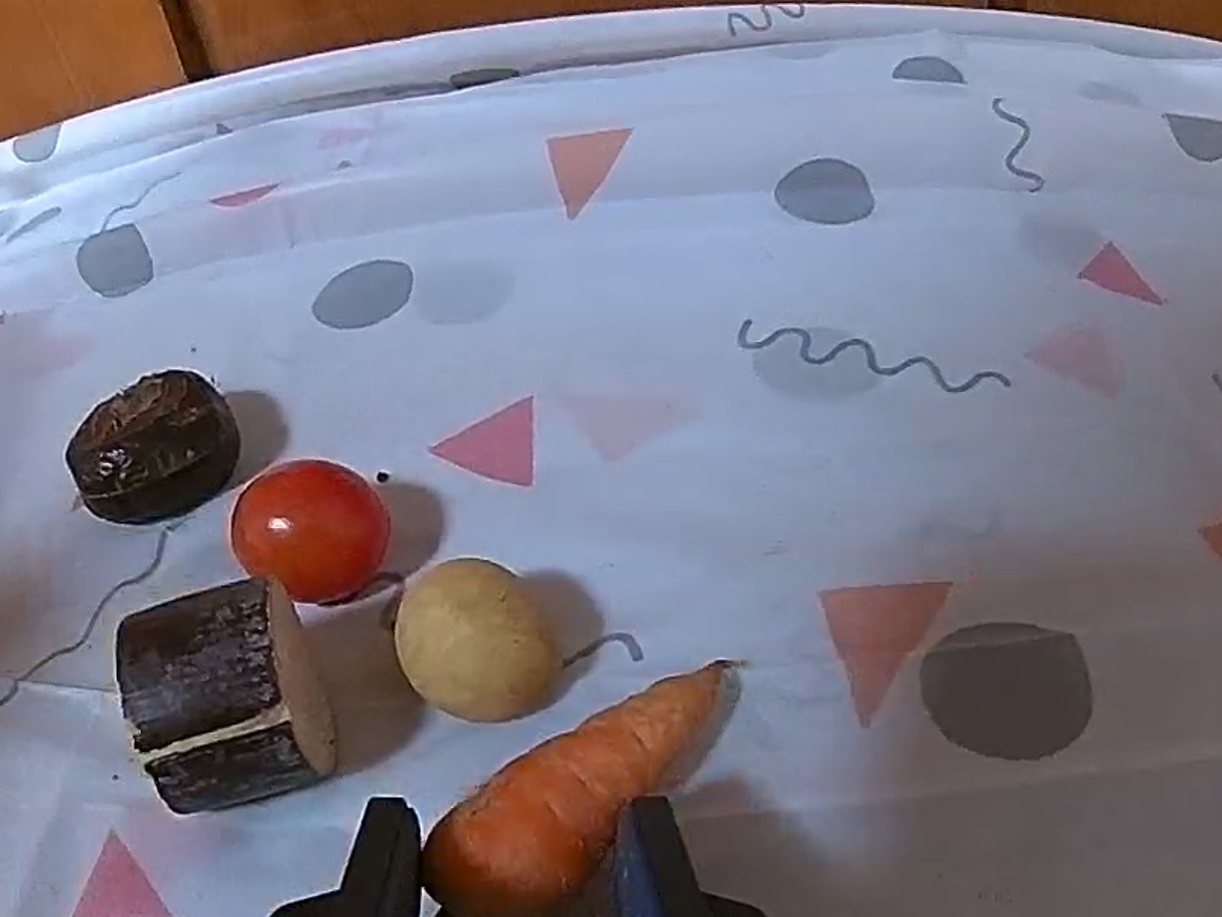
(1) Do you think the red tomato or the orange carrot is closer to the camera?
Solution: Comparing the red tomato with the orange carrot, the nearer to the camera is the orange carrot.
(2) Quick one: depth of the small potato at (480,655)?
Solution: Measured from the camera, the small potato at (480,655) is 14.4 cm away.
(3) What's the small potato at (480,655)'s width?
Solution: In reality, the small potato at (480,655) is 2.4 cm wide.
